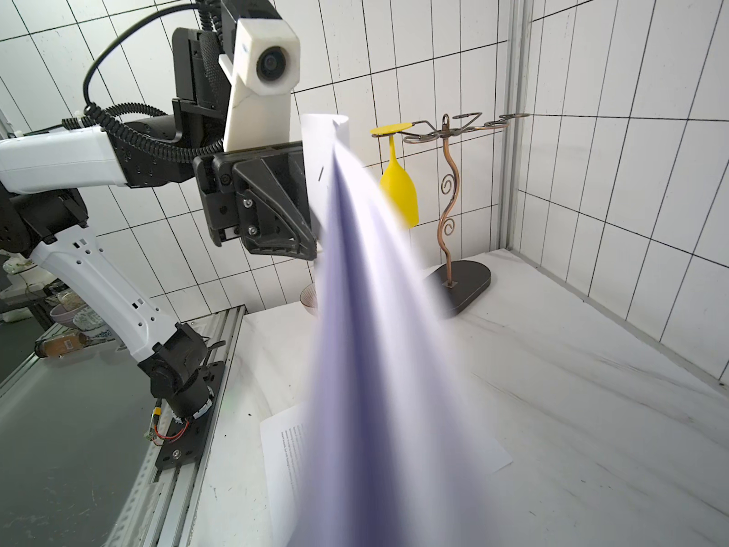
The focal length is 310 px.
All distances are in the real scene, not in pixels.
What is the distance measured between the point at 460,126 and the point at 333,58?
0.318 metres

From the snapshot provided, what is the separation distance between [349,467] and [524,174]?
32.30 inches

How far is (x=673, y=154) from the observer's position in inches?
18.08

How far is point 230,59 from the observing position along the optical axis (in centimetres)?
18.7

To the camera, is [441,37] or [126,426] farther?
[441,37]

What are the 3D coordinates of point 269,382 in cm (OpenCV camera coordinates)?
(-17.7, 18.9, 55.5)

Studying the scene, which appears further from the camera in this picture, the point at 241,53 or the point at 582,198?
the point at 582,198

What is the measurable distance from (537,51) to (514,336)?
53.0 centimetres

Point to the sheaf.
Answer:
(366, 331)

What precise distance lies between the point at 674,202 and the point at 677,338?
195 millimetres

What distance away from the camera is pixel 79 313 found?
714 millimetres

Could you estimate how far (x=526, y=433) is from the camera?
0.422 meters

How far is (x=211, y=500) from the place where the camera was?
0.395 metres

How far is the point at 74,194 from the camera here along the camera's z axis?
37.5cm

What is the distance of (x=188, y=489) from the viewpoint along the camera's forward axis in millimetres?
412

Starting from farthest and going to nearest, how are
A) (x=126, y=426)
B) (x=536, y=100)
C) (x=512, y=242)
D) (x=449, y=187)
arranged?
1. (x=512, y=242)
2. (x=449, y=187)
3. (x=536, y=100)
4. (x=126, y=426)

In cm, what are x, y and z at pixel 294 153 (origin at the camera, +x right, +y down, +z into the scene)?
(-5.3, -8.3, 22.3)

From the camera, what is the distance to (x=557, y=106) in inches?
24.66
